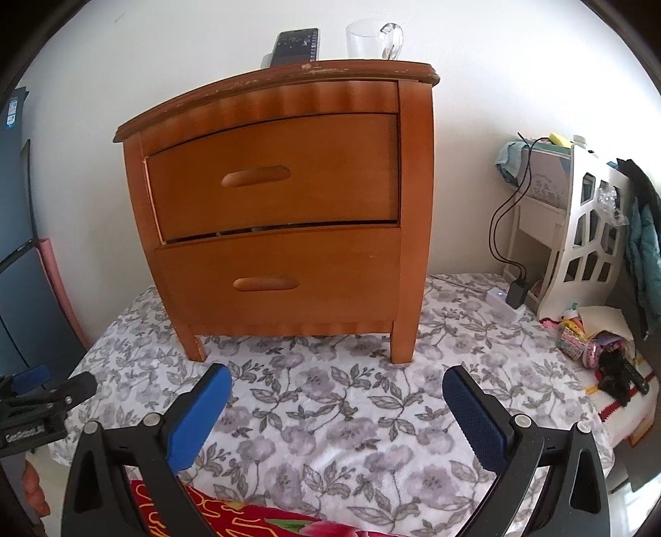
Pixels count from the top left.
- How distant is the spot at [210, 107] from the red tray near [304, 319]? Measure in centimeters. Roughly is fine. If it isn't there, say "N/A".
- N/A
- Does the gap between the lens and the spot at [239, 232] exceed 20 centimeters?
- Yes.
